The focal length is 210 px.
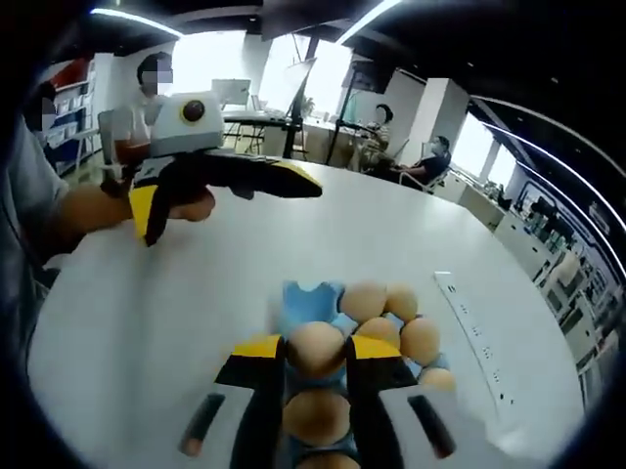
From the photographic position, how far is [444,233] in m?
0.460

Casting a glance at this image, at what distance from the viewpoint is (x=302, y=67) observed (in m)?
0.528

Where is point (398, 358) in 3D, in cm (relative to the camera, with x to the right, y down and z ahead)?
(3.9, 5.4, 8.0)

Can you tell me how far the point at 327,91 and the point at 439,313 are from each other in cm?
430.7

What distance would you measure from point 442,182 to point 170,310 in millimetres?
3696

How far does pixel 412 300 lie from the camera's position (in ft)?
0.582

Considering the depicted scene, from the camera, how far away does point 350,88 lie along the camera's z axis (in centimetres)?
144.9

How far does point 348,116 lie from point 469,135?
4509mm

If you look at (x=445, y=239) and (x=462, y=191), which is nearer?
(x=445, y=239)

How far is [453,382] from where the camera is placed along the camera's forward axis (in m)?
0.105

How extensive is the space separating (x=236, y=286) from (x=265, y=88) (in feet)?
14.717

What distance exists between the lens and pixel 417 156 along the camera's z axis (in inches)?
134.67

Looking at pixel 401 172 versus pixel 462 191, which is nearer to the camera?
pixel 401 172

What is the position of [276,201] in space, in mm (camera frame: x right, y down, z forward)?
(-71, -74, 363)

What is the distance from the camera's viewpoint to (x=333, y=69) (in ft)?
9.791

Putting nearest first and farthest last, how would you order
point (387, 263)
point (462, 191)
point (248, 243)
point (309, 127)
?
point (248, 243), point (387, 263), point (309, 127), point (462, 191)

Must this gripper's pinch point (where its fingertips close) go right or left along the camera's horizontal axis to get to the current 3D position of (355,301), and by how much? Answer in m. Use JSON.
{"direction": "right", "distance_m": 0.023}

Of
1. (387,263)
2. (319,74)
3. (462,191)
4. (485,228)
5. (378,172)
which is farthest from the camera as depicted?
(319,74)

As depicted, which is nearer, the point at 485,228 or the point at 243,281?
the point at 243,281

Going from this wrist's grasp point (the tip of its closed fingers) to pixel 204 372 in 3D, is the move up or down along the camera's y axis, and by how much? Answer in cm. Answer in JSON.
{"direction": "down", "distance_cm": 4.8}

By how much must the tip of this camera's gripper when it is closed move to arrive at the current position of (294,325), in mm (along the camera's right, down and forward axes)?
(-27, 8, 20)

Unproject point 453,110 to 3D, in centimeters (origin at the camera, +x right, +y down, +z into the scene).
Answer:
(269.2, -258.4, 274.5)

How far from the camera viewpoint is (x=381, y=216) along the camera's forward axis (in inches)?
16.81

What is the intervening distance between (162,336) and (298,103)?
858 millimetres

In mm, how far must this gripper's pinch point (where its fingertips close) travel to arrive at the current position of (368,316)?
48

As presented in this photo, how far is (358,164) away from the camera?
6.961ft

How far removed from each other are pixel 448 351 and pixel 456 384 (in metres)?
0.046
